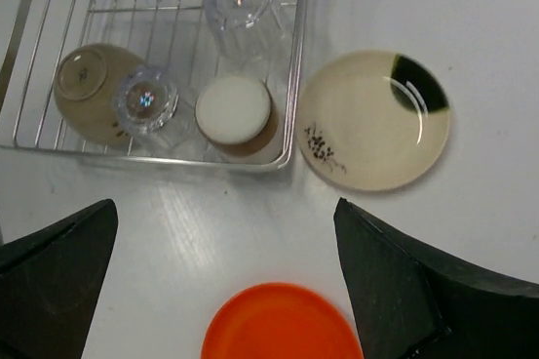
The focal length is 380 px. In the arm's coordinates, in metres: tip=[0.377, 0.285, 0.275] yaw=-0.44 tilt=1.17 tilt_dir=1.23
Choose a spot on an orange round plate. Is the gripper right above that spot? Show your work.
Orange round plate: pixel (279, 341)
Spot straight below the gripper: (289, 250)
Error right in the picture ≈ -0.013 m
Error up in the picture ≈ -0.086 m
Picture right, in the arm's axes = (cos(yaw), sin(yaw)) = (cos(-0.44), sin(-0.44)) = (0.905, -0.426)
Picture up, in the arm's axes = (-sin(yaw), cos(yaw)) = (0.426, 0.905)
Move = error right × picture right + error up × picture up = -0.013 × (0.905, -0.426) + (-0.086) × (0.426, 0.905) = (-0.048, -0.072) m
Target = tip + move = (0.377, 0.285) + (-0.048, -0.072) = (0.329, 0.213) m
Length of the move = √((-0.048)² + (-0.072)²) = 0.087 m
Lined up (within 0.02 m)? 0.087 ≥ 0.02, so no
